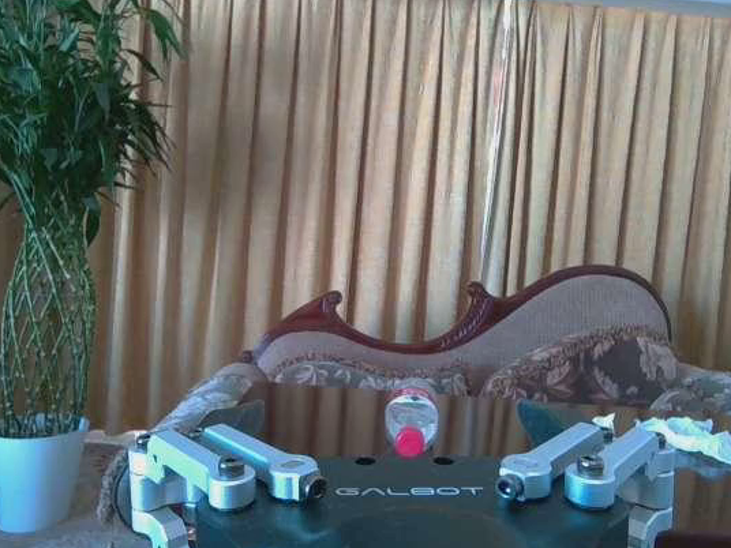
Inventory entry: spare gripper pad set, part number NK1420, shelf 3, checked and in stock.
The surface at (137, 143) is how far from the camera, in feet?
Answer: 7.2 feet
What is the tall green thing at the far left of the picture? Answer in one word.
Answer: Plant
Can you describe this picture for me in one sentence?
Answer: A robot gripper labelled GALBOT faces a dark, shiny tabletop with a clear bottle and crumpled white paper on it, with an ornate sofa, golden curtains and a potted plant beyond.
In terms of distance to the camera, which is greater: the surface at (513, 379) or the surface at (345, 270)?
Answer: the surface at (345, 270)
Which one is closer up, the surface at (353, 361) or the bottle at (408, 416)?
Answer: the bottle at (408, 416)
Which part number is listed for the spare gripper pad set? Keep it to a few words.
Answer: Part number NK1420
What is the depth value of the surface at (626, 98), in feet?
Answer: 8.8 feet
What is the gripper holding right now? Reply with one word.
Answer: Nothing
